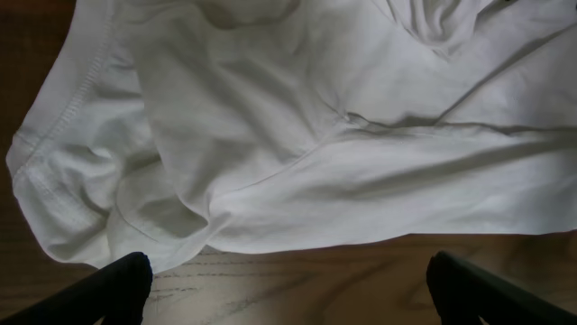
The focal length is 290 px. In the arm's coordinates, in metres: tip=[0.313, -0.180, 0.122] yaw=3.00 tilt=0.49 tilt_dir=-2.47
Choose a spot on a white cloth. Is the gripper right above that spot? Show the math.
White cloth: pixel (261, 126)
Going straight down, the gripper lands at: (231, 194)
Gap right in the image ≈ 0.025 m
Gap up in the image ≈ 0.047 m
Image right, in the arm's axes = (cos(yaw), sin(yaw)) = (cos(3.00), sin(3.00)) = (-0.990, 0.141)
Image up, in the arm's axes = (-sin(yaw), cos(yaw)) = (-0.141, -0.990)
Move = gap right · image right + gap up · image up = 0.025 · (-0.990, 0.141) + 0.047 · (-0.141, -0.990) = (-0.031, -0.043) m
New position = tip + move = (0.313, -0.180) + (-0.031, -0.043) = (0.282, -0.223) m
Length of the move = √((-0.031)² + (-0.043)²) = 0.053 m
Lined up (within 0.02 m)? 0.053 ≥ 0.02, so no
